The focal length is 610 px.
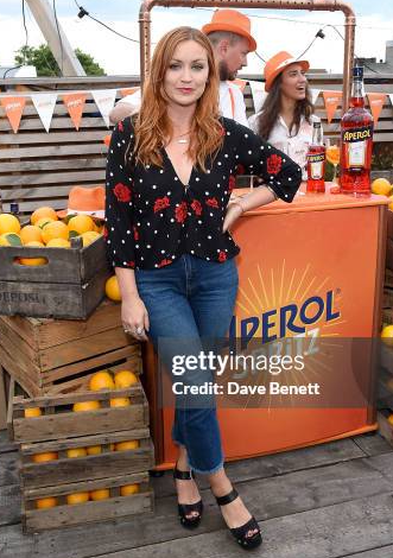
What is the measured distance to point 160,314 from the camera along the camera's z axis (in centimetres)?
251

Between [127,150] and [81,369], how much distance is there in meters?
1.18

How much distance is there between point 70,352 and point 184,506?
2.93 feet

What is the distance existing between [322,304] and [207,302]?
2.98 ft

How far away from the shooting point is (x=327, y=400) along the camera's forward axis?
3438 mm

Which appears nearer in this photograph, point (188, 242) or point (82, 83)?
point (188, 242)

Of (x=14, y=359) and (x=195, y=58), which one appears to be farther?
(x=14, y=359)

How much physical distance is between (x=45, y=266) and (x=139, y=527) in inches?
50.8

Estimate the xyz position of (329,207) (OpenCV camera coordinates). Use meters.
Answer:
(0.68, -0.37, 3.10)

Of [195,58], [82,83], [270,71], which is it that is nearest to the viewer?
[195,58]

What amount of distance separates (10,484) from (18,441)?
61 cm

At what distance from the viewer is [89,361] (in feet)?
9.92

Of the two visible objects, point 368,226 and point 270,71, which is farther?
point 270,71

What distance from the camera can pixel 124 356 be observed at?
3.10m

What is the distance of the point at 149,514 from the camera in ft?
9.78

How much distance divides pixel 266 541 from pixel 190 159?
1.72 m

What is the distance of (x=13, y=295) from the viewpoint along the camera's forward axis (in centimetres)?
274

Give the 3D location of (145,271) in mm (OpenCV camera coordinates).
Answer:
(-208, -32, 2493)

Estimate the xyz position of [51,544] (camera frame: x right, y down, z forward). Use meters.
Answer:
(-0.65, 1.19, 2.80)

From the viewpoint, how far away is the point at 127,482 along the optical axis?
292 cm

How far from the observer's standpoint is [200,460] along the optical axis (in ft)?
8.84

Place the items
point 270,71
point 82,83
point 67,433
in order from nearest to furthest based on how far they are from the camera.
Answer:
point 67,433 < point 270,71 < point 82,83

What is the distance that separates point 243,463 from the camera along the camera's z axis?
3.38m
